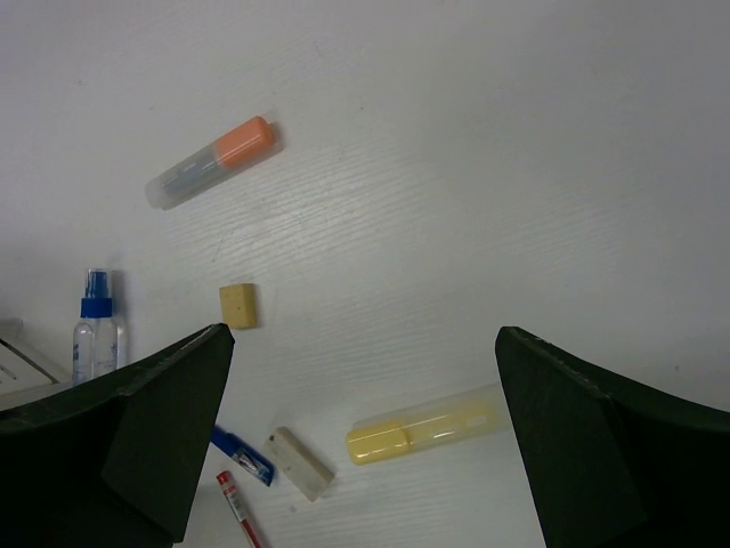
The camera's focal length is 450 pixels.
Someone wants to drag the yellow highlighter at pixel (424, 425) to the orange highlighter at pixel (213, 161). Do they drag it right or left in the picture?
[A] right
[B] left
B
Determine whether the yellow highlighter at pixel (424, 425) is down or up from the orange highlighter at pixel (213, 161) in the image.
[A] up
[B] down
B
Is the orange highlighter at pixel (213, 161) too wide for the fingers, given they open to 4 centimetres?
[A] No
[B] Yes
A
